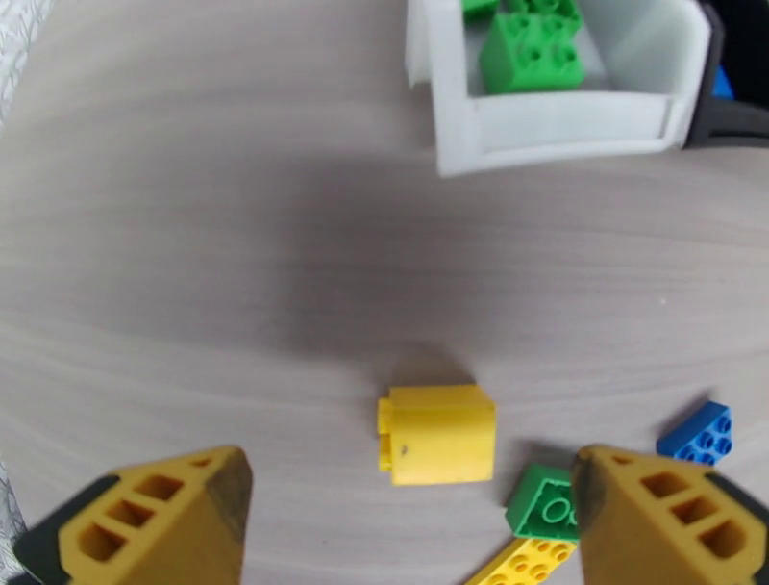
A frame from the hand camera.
To bring the tool in line with the green lego at (544, 501), nudge it right.
The approach depth from the fingertips to the green lego at (544, 501) is about 3 cm.
In this image, the blue lego at (698, 433) sits on the gripper's right.
The vertical component of the long yellow lego at (523, 563)'s offset from the gripper axis, in the wrist image, is 11 cm down.
Straight-line range from the fingertips to the yellow square lego at (437, 433): 5 cm.
The along-axis distance from the fingertips to the blue lego at (698, 433) works out to 4 cm.
